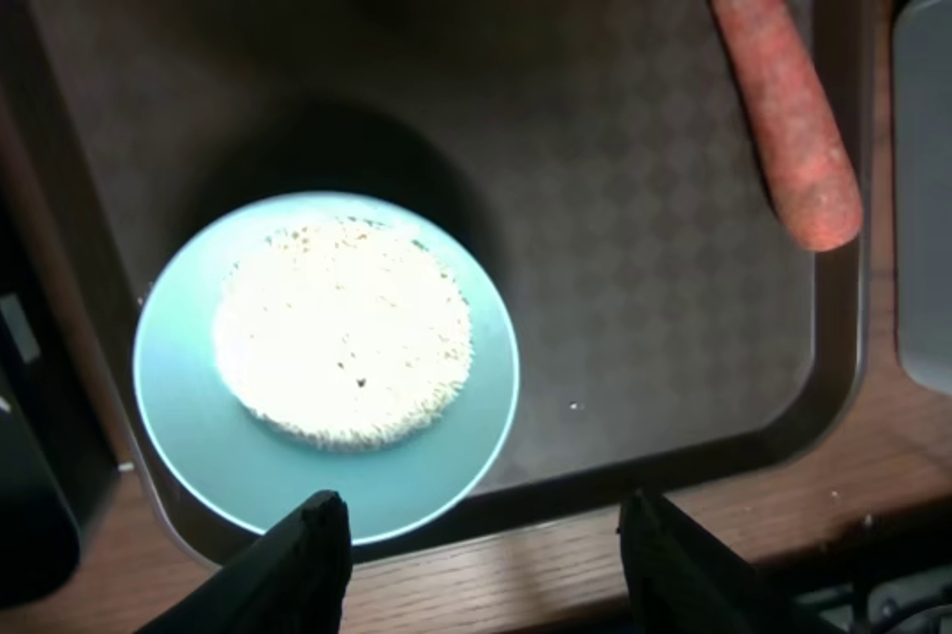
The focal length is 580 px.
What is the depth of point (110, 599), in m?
0.246
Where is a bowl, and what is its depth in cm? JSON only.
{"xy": [242, 467], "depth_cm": 20.7}
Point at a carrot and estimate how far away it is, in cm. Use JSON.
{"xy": [806, 166], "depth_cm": 20.8}
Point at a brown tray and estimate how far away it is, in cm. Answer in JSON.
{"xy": [536, 120], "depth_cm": 21.4}
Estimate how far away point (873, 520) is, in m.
0.287
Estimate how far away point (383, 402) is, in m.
0.226
